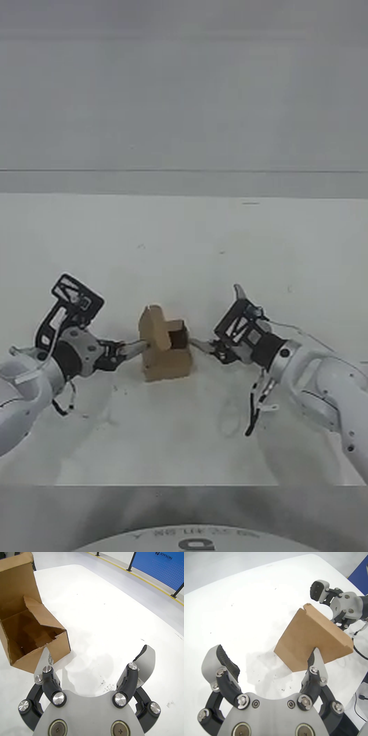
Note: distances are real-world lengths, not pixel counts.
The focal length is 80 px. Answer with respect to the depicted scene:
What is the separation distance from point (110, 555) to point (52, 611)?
11.432 ft

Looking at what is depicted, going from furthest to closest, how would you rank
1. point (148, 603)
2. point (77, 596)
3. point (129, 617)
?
point (148, 603) > point (77, 596) > point (129, 617)

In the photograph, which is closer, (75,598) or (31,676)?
(31,676)

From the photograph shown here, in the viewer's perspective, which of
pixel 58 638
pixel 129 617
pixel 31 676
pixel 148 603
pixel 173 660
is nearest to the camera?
pixel 58 638

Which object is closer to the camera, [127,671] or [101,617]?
[127,671]

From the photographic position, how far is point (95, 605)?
294 millimetres

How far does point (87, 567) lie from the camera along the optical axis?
2.09 m

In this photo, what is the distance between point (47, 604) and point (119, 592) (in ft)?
0.96

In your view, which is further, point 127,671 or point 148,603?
point 148,603

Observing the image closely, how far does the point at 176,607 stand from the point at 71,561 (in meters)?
2.91

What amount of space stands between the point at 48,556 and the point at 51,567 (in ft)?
3.03

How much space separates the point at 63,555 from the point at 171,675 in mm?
3759

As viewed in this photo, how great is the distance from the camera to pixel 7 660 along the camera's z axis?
0.18 meters

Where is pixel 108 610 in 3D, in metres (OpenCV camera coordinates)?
(0.053, -0.114, 0.287)

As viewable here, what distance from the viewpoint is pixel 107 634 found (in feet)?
0.78

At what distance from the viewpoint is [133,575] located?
2132 millimetres

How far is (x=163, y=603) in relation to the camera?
1606mm

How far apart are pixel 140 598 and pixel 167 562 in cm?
112.8

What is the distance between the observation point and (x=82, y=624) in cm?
24.7

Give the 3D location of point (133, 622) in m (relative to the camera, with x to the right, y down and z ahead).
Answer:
(0.135, -0.068, 0.270)

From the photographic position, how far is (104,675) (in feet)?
0.60

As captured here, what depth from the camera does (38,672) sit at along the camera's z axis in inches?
3.43

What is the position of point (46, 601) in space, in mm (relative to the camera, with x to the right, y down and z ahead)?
(-160, -148, 284)
